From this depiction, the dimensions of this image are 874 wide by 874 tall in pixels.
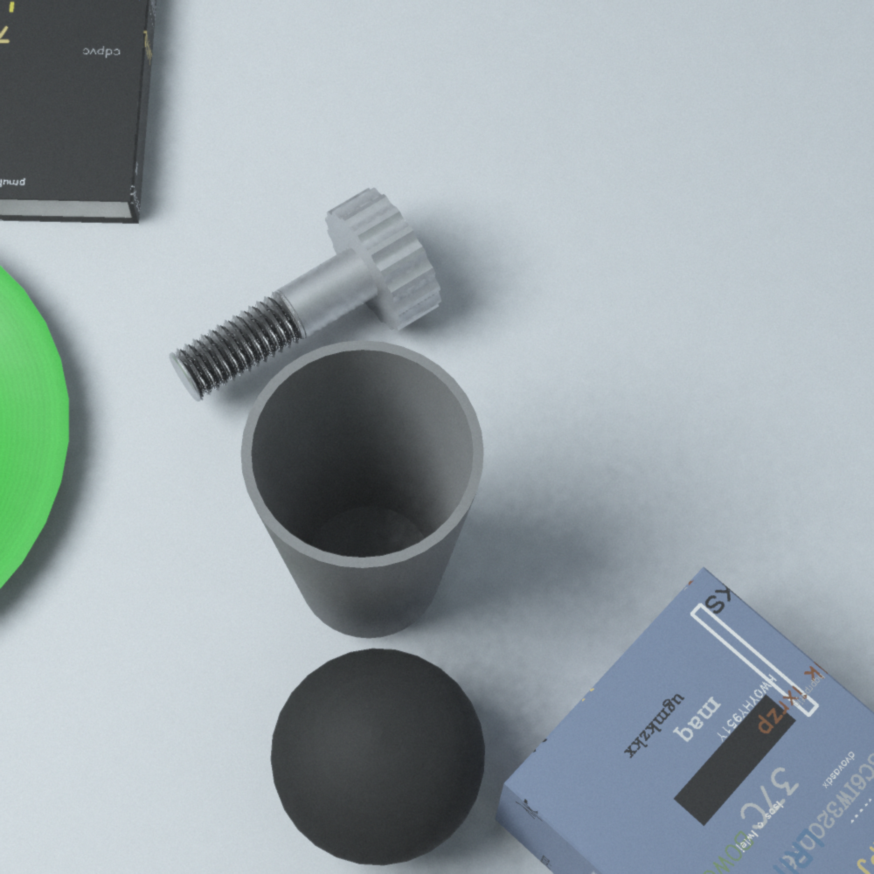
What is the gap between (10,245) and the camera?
0.699 m

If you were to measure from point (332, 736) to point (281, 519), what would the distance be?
0.072 meters

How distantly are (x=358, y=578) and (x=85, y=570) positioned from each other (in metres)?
0.142

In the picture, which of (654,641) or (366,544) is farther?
(366,544)

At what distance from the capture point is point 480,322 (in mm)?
691

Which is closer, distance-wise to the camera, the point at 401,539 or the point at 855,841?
the point at 855,841

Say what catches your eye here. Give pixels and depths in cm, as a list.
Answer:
- ball (378,757): 56.8 cm
- cup (364,479): 64.1 cm

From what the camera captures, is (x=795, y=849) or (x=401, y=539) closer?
(x=795, y=849)

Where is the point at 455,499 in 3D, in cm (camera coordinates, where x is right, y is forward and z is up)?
(0.6, 59.1, -1.9)

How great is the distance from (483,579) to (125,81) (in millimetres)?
226

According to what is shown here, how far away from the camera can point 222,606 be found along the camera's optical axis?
65.2 cm

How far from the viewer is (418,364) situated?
0.561 m

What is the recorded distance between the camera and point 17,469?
0.655m

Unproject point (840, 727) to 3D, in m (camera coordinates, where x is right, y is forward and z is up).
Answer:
(0.121, 0.576, -0.087)

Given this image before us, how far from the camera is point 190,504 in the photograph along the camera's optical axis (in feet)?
2.180

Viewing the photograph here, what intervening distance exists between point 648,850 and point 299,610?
0.153 meters

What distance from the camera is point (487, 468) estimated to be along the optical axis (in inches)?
26.41

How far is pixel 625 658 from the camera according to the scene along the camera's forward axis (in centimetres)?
58.3
